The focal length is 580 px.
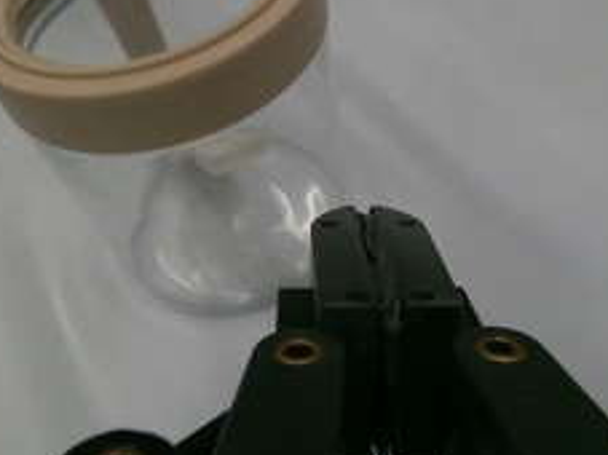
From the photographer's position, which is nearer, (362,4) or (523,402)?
(523,402)

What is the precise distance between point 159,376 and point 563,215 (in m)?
0.14

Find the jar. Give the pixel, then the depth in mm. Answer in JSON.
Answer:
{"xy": [215, 215], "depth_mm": 203}

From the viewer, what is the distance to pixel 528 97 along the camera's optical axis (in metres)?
0.22

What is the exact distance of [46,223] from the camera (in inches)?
8.31

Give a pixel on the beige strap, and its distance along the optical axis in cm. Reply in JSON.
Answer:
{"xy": [127, 6], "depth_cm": 17.9}

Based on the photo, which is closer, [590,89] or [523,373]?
[523,373]

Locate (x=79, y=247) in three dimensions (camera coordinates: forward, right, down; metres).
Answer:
(0.203, -0.078, 0.007)

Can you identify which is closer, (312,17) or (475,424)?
(475,424)

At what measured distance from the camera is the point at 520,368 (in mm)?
66

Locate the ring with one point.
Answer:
(148, 65)

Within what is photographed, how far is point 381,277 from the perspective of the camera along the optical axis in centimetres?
8.7

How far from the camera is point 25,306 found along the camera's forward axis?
0.19 meters

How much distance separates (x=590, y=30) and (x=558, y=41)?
0.01m

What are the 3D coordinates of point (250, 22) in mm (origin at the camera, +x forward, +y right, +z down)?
(111, -10, -39)

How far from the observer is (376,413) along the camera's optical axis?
80 millimetres

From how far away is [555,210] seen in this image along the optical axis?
0.612ft

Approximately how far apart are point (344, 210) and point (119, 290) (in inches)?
4.04

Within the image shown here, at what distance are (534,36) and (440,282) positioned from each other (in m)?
0.19

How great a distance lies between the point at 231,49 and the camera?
0.349ft
